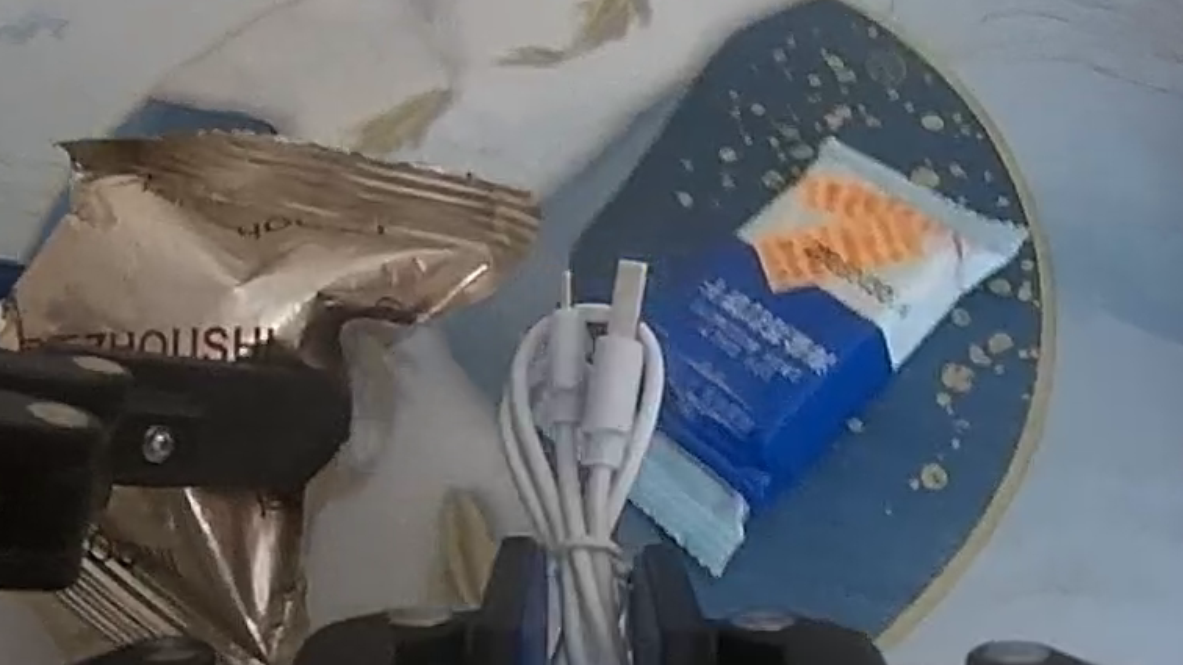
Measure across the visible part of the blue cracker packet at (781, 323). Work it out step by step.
True span ≈ 4.3 cm
Endpoints: (706, 254), (867, 403)
Apparent span = √((867 - 706)² + (403 - 254)²) = 219 px
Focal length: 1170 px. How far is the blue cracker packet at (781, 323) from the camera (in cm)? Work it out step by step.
Distance from the camera = focal length · true span / apparent span = 1170 · 4.3 / 219 = 23.0 cm
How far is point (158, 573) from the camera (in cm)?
16.5
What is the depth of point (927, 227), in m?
0.232
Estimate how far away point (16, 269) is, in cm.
18.9
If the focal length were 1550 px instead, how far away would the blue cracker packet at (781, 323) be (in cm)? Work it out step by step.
Distance from the camera = focal length · true span / apparent span = 1550 · 4.3 / 219 = 30.4 cm
